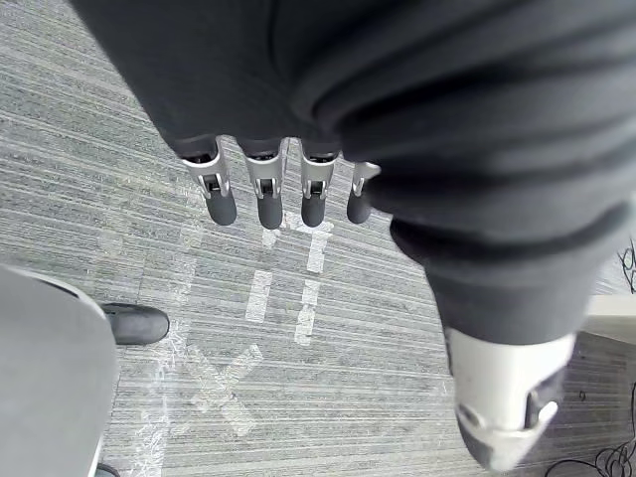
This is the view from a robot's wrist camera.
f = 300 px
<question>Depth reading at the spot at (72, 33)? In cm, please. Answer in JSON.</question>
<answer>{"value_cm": 56.2}</answer>
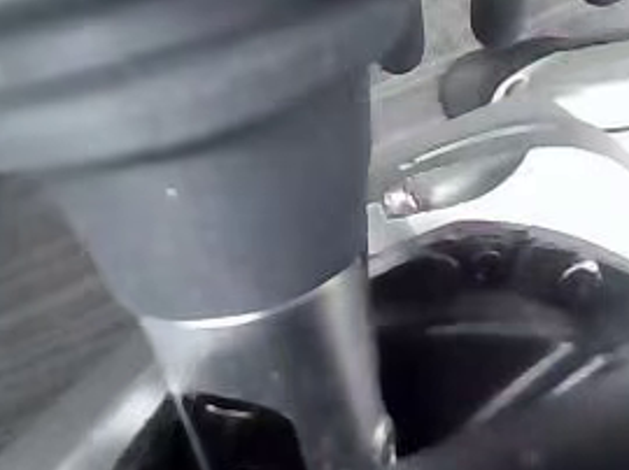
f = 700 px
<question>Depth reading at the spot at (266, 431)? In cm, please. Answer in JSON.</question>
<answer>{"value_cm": 7.1}</answer>
